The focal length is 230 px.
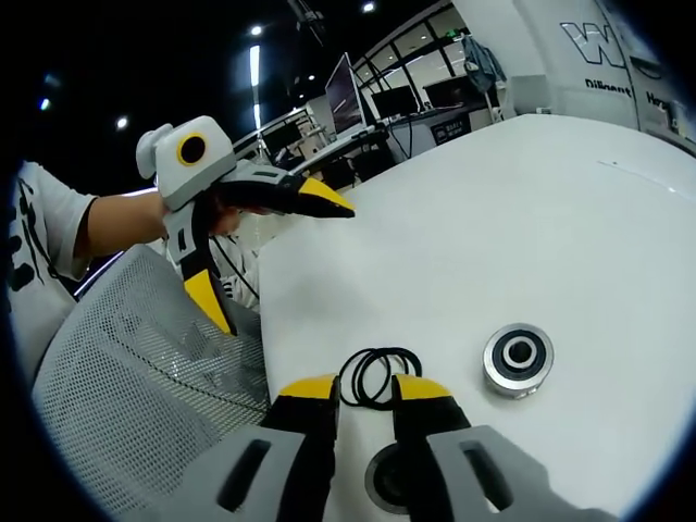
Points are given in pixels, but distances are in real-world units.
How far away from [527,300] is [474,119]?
91.48 inches

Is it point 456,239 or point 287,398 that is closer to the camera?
point 287,398

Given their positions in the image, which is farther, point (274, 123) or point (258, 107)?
point (274, 123)

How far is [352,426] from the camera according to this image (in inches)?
4.68

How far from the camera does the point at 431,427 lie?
0.185 ft

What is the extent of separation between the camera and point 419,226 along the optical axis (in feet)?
0.885

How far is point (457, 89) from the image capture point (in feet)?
5.589

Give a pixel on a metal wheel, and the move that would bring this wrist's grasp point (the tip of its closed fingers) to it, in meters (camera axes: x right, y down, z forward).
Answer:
(518, 359), offset (0.080, -0.013, -0.033)

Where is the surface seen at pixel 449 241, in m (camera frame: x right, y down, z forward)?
(0.093, -0.026, 0.221)

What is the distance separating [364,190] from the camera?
488 millimetres

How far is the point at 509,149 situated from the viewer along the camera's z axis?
0.363 meters

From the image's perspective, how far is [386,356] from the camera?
6.03 inches

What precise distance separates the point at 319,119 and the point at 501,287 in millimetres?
5481

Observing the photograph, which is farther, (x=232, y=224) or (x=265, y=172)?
(x=232, y=224)

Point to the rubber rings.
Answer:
[374,376]

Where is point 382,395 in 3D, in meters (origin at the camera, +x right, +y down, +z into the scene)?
(0.015, 0.082, 0.130)

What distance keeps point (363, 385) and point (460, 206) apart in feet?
0.787

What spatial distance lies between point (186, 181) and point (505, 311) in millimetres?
265

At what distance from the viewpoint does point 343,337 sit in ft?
0.607
